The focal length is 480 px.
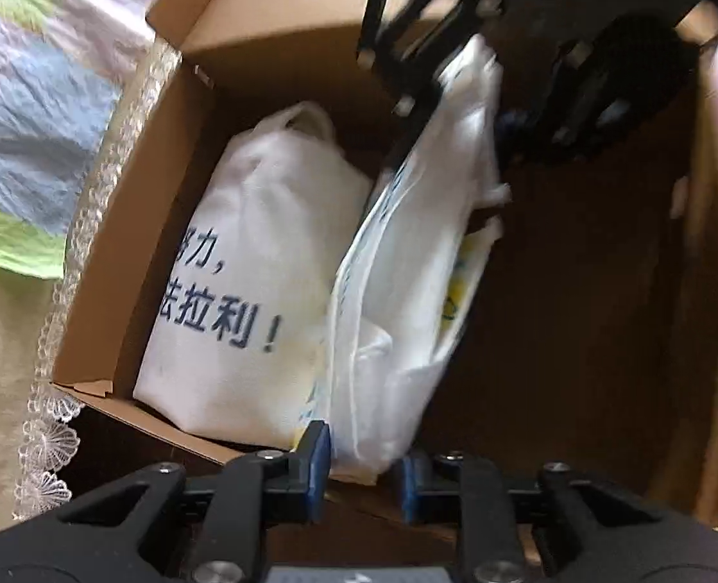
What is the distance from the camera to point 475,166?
17.1 centimetres

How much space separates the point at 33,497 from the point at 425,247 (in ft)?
1.427

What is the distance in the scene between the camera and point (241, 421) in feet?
0.742

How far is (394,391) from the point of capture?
14.1 centimetres

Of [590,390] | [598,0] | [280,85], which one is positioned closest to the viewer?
[598,0]

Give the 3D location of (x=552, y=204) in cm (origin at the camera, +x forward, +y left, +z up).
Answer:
(26.8, -11.5, 5.3)

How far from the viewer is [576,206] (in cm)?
26.3

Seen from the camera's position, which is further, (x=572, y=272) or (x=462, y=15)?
(x=572, y=272)

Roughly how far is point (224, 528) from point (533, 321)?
8.68 inches

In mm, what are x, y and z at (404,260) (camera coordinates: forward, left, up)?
(156, -15, 10)

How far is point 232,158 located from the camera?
0.272m

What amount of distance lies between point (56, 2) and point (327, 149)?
34.2 cm

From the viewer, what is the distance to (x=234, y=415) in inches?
8.95

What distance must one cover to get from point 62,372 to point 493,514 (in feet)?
0.850

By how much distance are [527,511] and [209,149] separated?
0.306 m

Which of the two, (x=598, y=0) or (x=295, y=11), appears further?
(x=295, y=11)

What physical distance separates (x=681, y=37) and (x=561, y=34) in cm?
4.6

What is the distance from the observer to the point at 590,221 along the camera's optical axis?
259mm

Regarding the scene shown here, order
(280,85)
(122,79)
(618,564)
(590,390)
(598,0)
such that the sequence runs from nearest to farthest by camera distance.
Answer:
(618,564) → (598,0) → (590,390) → (280,85) → (122,79)

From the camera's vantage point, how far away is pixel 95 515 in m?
0.072

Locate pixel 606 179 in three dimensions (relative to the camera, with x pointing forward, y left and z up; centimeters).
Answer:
(26.1, -14.9, 7.1)

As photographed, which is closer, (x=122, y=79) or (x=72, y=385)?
(x=72, y=385)

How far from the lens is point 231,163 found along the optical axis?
0.892 ft
